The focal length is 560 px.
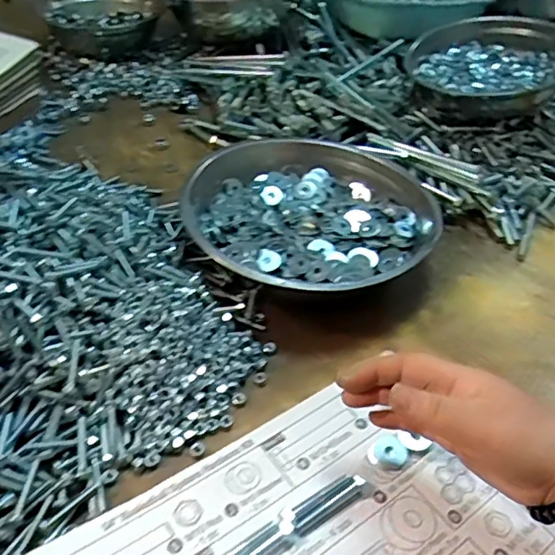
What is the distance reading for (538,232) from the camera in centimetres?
67.3

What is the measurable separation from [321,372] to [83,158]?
0.437 metres

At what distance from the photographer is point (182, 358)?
1.489ft

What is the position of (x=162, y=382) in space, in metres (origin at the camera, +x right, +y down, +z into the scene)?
(-0.089, 0.081, 0.437)

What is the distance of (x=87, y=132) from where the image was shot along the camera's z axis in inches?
30.53

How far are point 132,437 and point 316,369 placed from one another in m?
0.162

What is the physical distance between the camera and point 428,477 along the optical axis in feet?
1.294

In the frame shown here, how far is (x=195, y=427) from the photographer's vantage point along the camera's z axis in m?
0.432

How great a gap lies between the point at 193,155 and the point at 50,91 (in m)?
0.261

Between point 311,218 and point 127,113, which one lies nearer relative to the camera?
point 311,218

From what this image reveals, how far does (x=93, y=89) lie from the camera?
2.779ft

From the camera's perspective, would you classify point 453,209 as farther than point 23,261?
Yes

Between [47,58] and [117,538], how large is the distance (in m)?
0.816

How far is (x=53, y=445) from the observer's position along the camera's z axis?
39.7 cm

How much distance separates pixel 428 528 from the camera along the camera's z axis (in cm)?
36.8

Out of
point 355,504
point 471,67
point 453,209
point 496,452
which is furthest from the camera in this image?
point 471,67

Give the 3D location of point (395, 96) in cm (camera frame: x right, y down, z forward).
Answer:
(16.0, -24.5, 76.5)

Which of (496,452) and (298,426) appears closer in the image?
(496,452)

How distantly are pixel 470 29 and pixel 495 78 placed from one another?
12.5 centimetres

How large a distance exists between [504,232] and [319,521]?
1.411 ft

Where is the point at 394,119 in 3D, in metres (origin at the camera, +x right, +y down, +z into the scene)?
(0.156, -0.209, 0.750)

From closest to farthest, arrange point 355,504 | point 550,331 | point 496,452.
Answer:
point 496,452, point 355,504, point 550,331

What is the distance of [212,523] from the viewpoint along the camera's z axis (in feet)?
1.188
